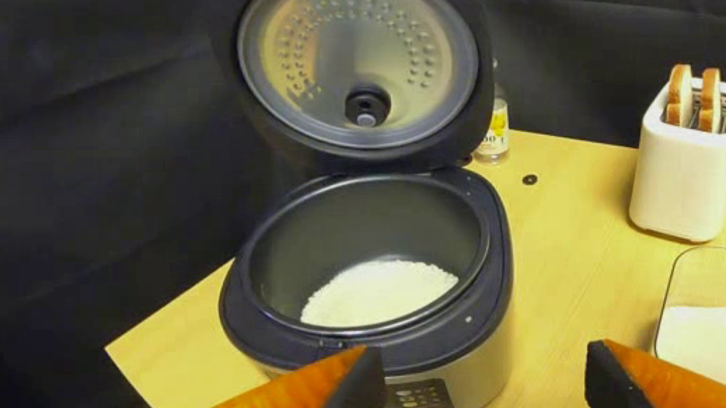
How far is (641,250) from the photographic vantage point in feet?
1.491

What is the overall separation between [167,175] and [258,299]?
0.688 meters

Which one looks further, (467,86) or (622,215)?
(622,215)

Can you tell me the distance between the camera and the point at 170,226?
0.919m

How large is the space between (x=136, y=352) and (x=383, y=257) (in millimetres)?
347

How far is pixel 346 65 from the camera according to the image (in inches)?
14.08

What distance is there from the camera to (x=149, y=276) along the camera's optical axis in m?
0.896

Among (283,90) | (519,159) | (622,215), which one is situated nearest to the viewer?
(283,90)

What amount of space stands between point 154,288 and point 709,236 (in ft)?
3.339

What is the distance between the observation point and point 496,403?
345 mm

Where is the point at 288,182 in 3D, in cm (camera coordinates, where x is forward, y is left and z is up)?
(113.5, 19.3, 5.6)

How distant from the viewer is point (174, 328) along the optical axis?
1.678 ft

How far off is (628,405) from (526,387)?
11.55 inches

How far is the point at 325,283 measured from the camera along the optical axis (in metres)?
0.448

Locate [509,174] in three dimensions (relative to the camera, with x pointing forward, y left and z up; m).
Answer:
(0.657, -0.223, 0.049)

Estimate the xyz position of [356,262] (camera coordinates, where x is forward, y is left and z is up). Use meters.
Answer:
(0.465, 0.008, -0.070)

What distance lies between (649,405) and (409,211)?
1.132ft

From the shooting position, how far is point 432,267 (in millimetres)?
440

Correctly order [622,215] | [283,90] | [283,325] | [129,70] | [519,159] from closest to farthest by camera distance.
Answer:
[283,325]
[283,90]
[622,215]
[519,159]
[129,70]

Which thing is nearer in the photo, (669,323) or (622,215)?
(669,323)

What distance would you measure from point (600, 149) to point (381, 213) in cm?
44.8

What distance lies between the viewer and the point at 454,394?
0.272 m

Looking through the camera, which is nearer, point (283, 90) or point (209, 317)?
point (283, 90)
